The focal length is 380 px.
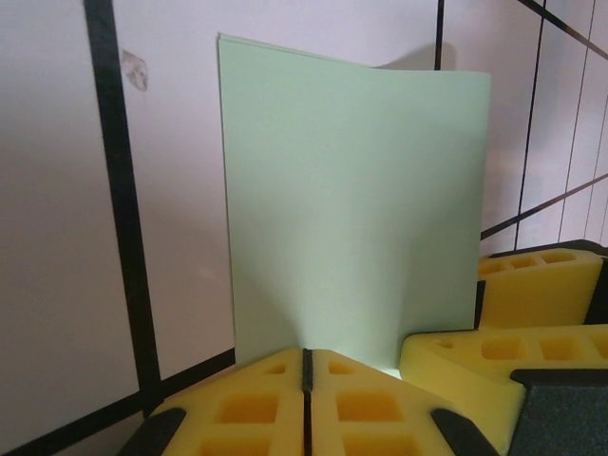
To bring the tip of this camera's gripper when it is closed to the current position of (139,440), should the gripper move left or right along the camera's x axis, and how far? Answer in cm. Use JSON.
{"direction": "left", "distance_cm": 2.6}

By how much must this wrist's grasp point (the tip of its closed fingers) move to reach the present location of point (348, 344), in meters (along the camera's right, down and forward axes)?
(0.012, -0.002, 0.013)

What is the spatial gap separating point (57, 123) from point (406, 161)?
0.08 metres

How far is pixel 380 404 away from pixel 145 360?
4.5 cm

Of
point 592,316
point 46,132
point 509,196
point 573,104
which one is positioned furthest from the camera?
point 573,104

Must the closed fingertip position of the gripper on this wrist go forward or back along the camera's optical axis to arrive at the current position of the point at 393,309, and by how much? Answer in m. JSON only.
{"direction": "forward", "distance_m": 0.021}

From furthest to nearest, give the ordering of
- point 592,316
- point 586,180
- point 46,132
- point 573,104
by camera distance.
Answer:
point 586,180 → point 573,104 → point 592,316 → point 46,132

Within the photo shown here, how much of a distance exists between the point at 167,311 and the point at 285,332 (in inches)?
1.23

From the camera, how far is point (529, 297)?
13.6cm

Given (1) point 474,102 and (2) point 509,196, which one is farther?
(2) point 509,196

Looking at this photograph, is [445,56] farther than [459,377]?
Yes

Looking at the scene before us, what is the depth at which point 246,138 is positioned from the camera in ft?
0.24

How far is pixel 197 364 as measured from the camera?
0.245 ft

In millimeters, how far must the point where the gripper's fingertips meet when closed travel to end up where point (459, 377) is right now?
39

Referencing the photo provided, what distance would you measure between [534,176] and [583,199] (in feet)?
0.52

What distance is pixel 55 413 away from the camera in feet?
0.19

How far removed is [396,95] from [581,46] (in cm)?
21.9

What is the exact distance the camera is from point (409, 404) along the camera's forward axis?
0.216 feet

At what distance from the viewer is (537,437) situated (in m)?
0.09

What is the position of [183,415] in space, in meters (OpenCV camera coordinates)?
(-0.020, 0.031, 0.063)

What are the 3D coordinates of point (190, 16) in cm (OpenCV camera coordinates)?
(-1.9, -3.6, 6.2)

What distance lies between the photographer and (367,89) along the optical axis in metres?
0.10

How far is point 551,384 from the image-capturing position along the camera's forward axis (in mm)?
82

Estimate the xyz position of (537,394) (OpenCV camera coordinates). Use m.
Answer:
(0.053, 0.037, 0.083)

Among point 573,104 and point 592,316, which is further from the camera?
point 573,104

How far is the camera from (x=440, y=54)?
0.12 meters

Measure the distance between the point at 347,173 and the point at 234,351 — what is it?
0.05 meters
